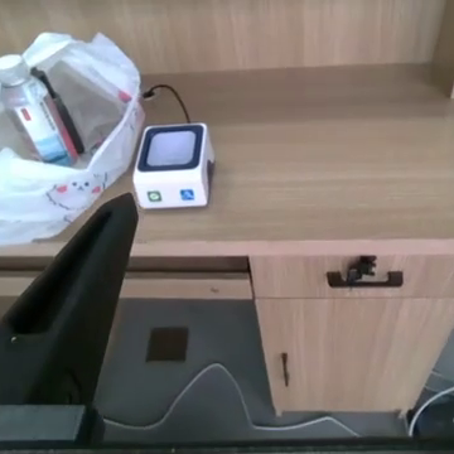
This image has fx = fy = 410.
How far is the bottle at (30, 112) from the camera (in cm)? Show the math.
Actual size ≈ 5.4 cm
Endpoints: (14, 122), (53, 100)
Size in pixels = √((53 − 14)² + (122 − 100)²) = 45 px
Depth = focal length × actual size ÷ size in pixels = 410 × 5.4 ÷ 45 = 49.2 cm
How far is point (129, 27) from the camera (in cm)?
80.5
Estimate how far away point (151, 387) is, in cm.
106.0
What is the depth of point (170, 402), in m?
1.037
